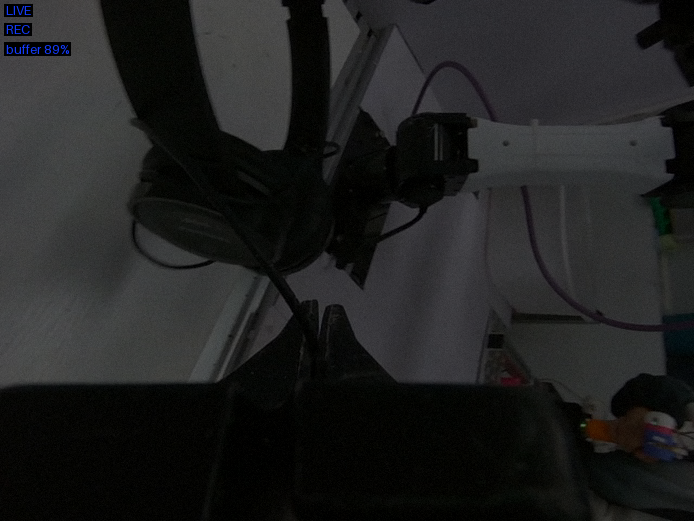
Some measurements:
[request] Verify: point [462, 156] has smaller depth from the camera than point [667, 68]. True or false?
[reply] True
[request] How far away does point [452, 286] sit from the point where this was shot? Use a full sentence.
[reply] The image puts point [452, 286] at a depth of 72.0 centimeters.
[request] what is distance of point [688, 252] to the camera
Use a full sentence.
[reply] Measured from the camera, point [688, 252] is 229.6 centimeters away.
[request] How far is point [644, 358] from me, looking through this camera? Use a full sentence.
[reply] The camera sees point [644, 358] at a depth of 200.2 centimeters.
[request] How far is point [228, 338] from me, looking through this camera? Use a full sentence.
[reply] The distance from the camera to point [228, 338] is 36.8 centimeters.
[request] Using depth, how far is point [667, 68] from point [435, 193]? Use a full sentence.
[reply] The distance from point [667, 68] to point [435, 193] is 43.8 centimeters.
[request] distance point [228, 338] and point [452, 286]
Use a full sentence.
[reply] As the crow flies, point [228, 338] to point [452, 286] is 45.5 centimeters.
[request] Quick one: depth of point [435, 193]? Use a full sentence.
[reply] Relative to the camera, point [435, 193] sits at a depth of 42.8 centimeters.
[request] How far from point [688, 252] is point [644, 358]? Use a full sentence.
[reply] Point [644, 358] and point [688, 252] are 74.4 centimeters apart.
